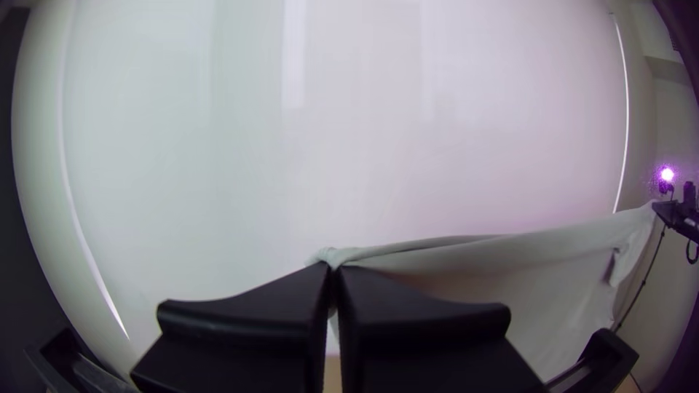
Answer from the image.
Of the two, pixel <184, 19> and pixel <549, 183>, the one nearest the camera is pixel <184, 19>.
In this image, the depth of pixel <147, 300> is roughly 19.2 in.
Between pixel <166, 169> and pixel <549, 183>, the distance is 32.5 in.
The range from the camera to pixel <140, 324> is 20.5 in.
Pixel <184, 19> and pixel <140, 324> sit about 31.8 in from each other.
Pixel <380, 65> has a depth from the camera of 14.2 in.
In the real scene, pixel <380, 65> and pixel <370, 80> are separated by 1.2 in, point to point.
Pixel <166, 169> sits 15.5 in from the camera.
